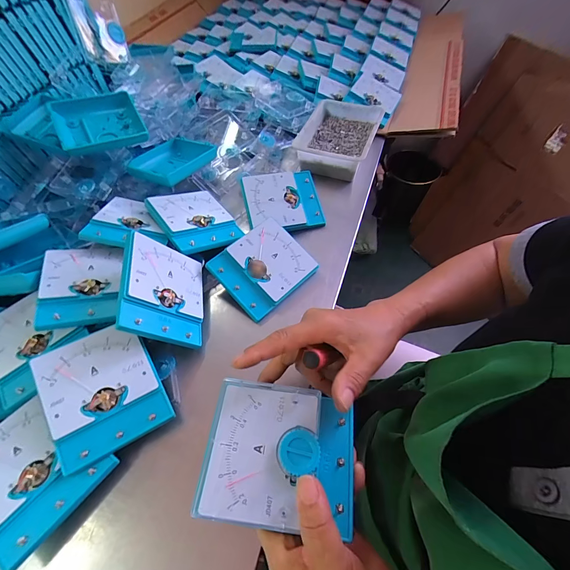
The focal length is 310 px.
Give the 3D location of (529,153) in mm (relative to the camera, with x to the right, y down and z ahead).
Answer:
(882, -474, 1134)

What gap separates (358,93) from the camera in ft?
2.011

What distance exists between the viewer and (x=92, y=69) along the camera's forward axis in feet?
1.874

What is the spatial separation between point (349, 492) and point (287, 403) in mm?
78

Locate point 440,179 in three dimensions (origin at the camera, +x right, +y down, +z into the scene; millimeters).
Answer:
(642, -437, 1303)

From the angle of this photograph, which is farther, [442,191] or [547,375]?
[442,191]

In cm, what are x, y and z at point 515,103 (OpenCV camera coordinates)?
(80.7, -63.4, 110.1)

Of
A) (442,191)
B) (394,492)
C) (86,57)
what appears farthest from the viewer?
(442,191)

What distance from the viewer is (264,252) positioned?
1.333 ft

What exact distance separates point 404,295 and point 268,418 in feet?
0.602

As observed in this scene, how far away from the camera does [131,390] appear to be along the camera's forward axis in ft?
0.998

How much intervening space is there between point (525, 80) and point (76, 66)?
4.284 ft

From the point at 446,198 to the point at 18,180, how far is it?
139.8 centimetres

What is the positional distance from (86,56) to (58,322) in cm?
53.2

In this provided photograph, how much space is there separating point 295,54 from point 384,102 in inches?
10.95

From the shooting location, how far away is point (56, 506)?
262 mm

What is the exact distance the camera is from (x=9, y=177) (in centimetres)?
47.8

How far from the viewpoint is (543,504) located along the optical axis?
0.174 m

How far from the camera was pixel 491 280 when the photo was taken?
0.340m

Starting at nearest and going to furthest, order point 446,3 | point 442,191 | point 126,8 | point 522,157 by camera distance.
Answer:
point 126,8 < point 446,3 < point 522,157 < point 442,191

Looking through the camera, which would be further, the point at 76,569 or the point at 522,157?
the point at 522,157

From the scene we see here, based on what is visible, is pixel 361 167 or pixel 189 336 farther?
pixel 361 167

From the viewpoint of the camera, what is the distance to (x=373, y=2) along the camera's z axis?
36.72 inches
